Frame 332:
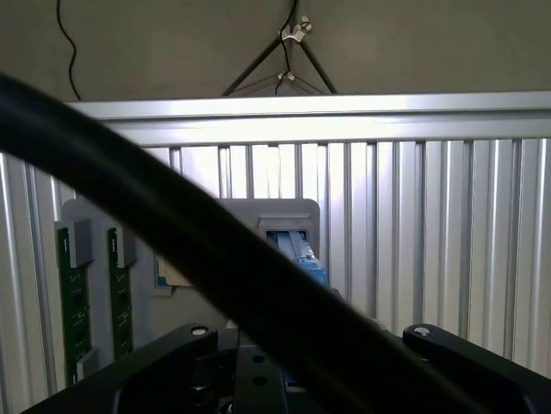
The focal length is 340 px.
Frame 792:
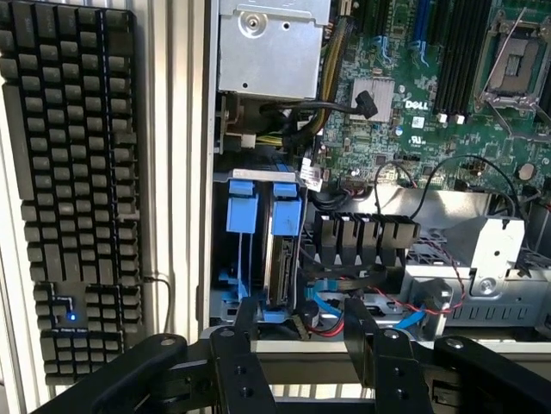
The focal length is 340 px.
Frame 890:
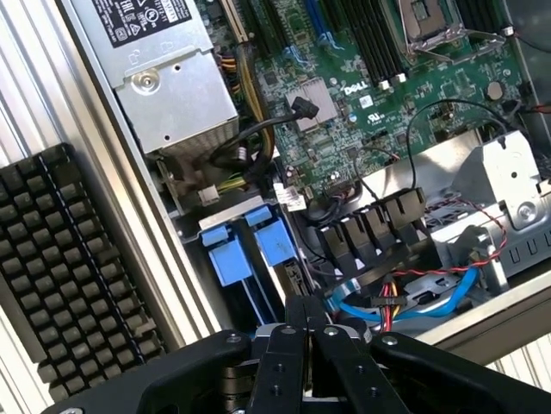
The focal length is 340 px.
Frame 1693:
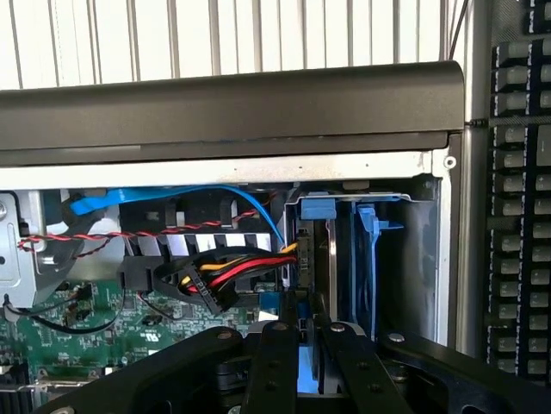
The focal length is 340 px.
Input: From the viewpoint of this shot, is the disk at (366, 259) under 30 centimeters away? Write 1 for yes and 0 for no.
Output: 1
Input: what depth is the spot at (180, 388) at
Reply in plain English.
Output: Depth: 8.3 centimeters.
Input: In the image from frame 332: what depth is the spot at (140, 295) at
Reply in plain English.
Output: The depth is 27.5 centimeters.
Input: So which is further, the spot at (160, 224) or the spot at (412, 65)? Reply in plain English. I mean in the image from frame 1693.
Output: The spot at (160, 224) is further away.
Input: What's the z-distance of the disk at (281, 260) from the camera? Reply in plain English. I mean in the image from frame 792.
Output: The camera is 26.7 centimeters from the disk at (281, 260).
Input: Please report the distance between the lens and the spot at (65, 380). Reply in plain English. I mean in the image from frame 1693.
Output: I'd estimate 34.9 centimeters.
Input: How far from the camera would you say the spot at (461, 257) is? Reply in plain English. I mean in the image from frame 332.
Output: Roughly 28.7 centimeters.
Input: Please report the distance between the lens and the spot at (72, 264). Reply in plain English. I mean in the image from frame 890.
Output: It's roughly 33.7 centimeters from the lens.
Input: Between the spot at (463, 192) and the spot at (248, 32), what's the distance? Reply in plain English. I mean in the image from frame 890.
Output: It's about 27.5 centimeters.
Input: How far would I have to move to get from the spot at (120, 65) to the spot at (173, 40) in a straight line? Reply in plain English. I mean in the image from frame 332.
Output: Roughly 19.0 centimeters.
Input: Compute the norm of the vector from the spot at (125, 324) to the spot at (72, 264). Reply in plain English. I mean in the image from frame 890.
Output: Estimated: 8.1 centimeters.
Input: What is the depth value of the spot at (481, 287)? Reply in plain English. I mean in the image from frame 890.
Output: Approximately 25.4 centimeters.
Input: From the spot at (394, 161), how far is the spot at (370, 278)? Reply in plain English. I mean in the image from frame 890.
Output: 19.7 centimeters or so.
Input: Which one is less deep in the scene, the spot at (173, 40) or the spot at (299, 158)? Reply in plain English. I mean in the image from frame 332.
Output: Pretty sure it's the spot at (299, 158).
